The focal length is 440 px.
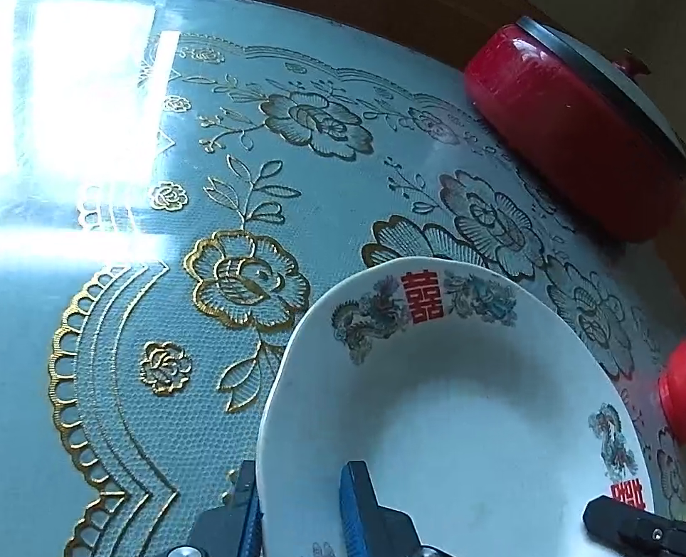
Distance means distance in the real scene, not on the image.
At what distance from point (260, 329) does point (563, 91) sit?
40.1cm

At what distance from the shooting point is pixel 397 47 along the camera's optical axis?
555 mm

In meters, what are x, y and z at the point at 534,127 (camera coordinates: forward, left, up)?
(0.416, -0.203, 0.167)

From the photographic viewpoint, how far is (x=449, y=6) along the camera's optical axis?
3.229 ft

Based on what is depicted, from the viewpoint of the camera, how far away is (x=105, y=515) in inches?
4.21

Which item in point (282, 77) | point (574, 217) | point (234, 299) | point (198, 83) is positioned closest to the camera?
point (234, 299)

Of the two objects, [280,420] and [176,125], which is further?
[176,125]

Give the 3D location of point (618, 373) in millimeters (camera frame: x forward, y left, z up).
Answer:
(291, -220, -63)

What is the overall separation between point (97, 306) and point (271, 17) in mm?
436

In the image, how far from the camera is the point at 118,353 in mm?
143

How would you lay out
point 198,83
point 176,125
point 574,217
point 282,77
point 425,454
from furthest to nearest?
point 574,217
point 282,77
point 198,83
point 176,125
point 425,454

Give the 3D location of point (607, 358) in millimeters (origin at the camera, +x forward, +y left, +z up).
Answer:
(294, -208, -52)

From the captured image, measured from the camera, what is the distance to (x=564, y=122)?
0.395 meters

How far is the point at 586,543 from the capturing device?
0.154 meters

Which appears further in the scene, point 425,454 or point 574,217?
point 574,217

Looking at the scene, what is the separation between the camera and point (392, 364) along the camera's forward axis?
164 mm

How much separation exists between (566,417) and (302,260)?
152 millimetres

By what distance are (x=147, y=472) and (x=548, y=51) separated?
0.505 metres

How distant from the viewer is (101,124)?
8.56 inches

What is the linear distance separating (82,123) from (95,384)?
166 mm

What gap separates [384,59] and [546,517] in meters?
0.494

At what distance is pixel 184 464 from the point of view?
0.422 ft

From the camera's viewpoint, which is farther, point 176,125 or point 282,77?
point 282,77
